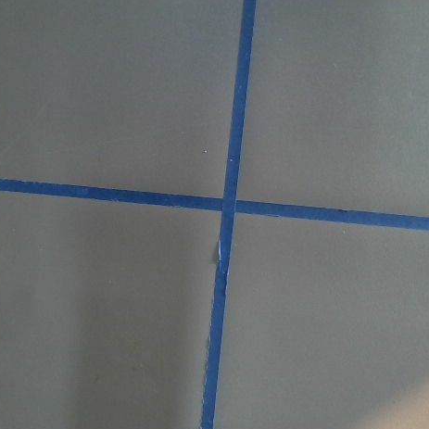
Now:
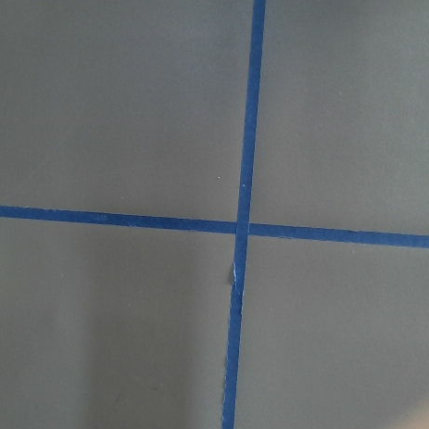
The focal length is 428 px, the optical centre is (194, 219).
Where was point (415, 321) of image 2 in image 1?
[406, 305]
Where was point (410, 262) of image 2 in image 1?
[402, 244]
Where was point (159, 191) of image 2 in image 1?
[143, 164]
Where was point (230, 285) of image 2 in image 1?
[214, 264]
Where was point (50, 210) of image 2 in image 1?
[29, 182]
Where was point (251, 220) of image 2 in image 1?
[238, 197]
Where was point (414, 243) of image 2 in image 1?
[408, 224]
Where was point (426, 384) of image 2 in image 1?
[415, 371]
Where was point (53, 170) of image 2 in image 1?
[33, 140]
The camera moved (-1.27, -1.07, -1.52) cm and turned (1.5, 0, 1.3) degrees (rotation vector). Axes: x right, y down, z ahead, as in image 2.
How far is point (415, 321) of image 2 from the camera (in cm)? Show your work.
In image 1: (406, 305)
Lens distortion: small
With the camera's turn undone = (406, 305) rotated by (-1.5, 0, -1.3) degrees = (409, 312)
Parallax in y = 312 - 321 = -9 px, too small to triangulate
Depth by eye ≈ 34.4 cm
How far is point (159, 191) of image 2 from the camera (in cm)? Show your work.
In image 1: (143, 164)
Lens distortion: small
With the camera's turn undone = (143, 164) rotated by (-1.5, 0, -1.3) degrees = (142, 177)
Parallax in x = 142 - 159 = -17 px
Pixels from centre = 142 - 194 = -52 px
Depth = (focal length * move right - pixels from centre * move ahead) / parallax = (428 * (-1.27) - (-52) * (-1.52)) / (-17) = (-543.56 - 79.04) / (-17) = -622.6 / (-17) = 36.6 cm
